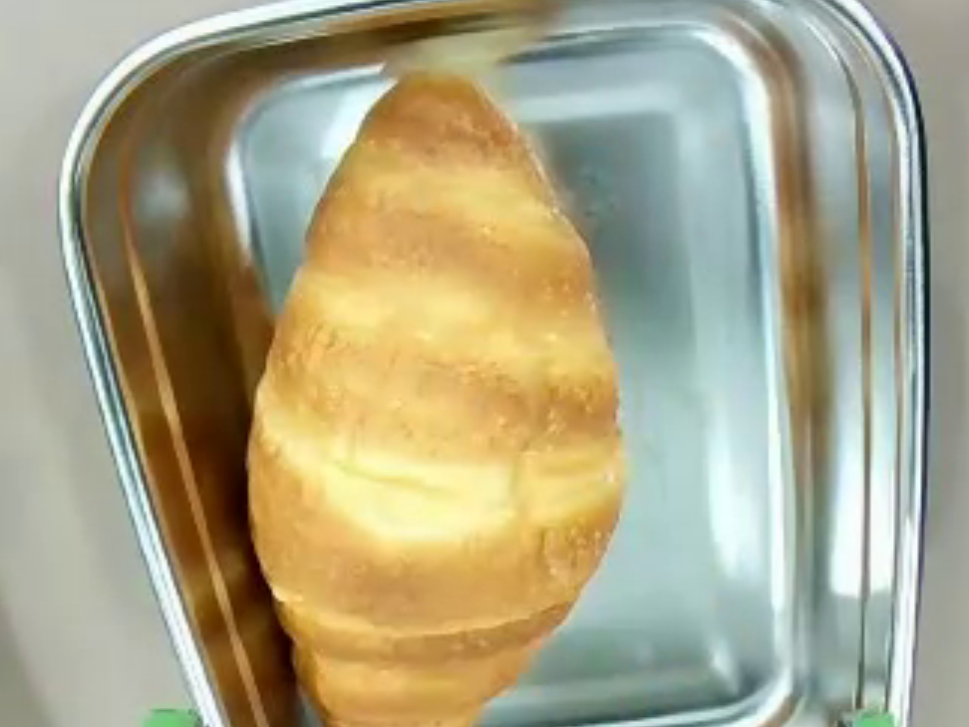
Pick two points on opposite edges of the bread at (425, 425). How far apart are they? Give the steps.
Physical span ≈ 6.3 cm
Edge pixels: (250, 435), (618, 415)
Apparent span = sqrt((618 - 250)^2 + (435 - 415)^2) = 369 px
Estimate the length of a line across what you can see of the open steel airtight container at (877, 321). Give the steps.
Physical span ≈ 12.7 cm
Edge pixels: (126, 496), (926, 416)
Apparent span = sqrt((926 - 126)^2 + (496 - 416)^2) = 804 px
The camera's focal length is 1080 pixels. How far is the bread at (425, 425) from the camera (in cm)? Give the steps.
Distance = focal length * physical span / apparent span = 1080 * 6.3 / 369 = 18.4 cm
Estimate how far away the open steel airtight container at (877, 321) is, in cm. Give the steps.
Distance = focal length * physical span / apparent span = 1080 * 12.7 / 804 = 17.1 cm
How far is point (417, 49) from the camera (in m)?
0.186
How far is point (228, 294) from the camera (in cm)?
20.4
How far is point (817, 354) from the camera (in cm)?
19.4
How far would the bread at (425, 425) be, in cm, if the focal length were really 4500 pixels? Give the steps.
Distance = focal length * physical span / apparent span = 4500 * 6.3 / 369 = 76.8 cm
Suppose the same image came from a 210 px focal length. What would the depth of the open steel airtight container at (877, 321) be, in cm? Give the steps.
Distance = focal length * physical span / apparent span = 210 * 12.7 / 804 = 3.3 cm
